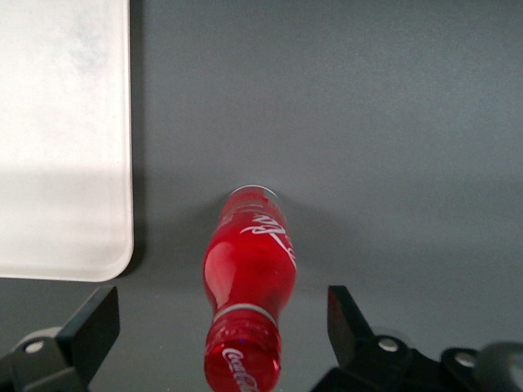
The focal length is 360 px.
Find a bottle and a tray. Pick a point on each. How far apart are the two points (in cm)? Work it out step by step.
Bottle: at (248, 262), depth ≈ 16.7 cm
Tray: at (33, 116), depth ≈ 29.2 cm
Difference across the image ≈ 19.6 cm
Depth difference = 29.2 − 16.7 = 12.5 cm
Total distance = √(difference across the image² + depth difference²) = √(19.6² + 12.5²) = 23.2 cm
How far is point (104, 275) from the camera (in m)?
0.309
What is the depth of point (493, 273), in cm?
30.5
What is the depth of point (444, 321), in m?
0.314
